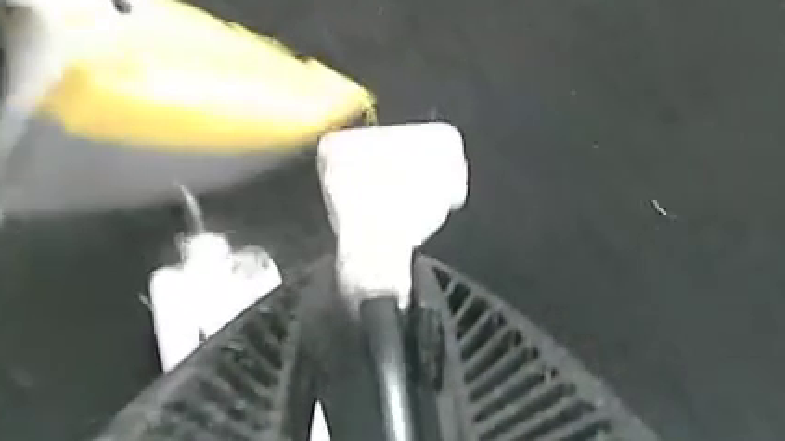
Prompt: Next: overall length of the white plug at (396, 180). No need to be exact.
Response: 1 in.

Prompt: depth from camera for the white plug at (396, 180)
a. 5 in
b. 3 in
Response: a.

